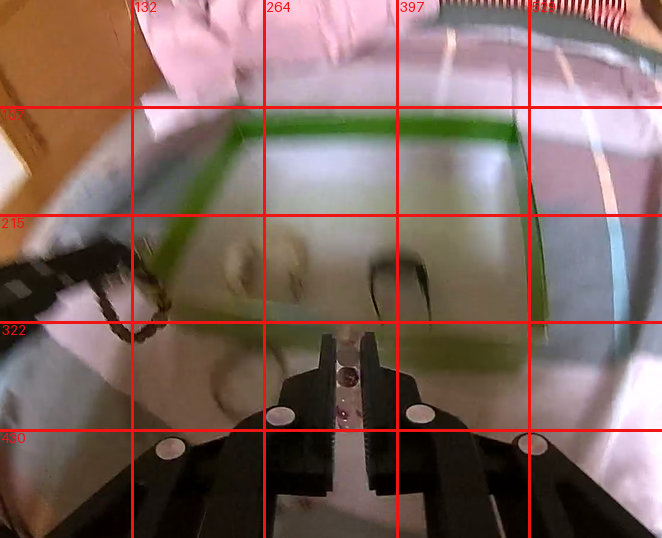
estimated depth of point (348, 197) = 34.8 centimeters
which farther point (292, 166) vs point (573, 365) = Point (292, 166)
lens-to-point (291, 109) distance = 47.4 centimeters
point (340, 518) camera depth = 19.4 centimeters
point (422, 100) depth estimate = 43.1 centimeters
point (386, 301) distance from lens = 27.3 centimeters
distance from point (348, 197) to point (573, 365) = 24.9 centimeters
